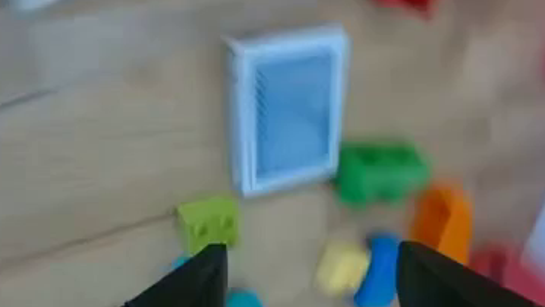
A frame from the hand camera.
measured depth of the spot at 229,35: 10.4 inches
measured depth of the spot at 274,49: 10.2 inches
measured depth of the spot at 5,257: 10.3 inches
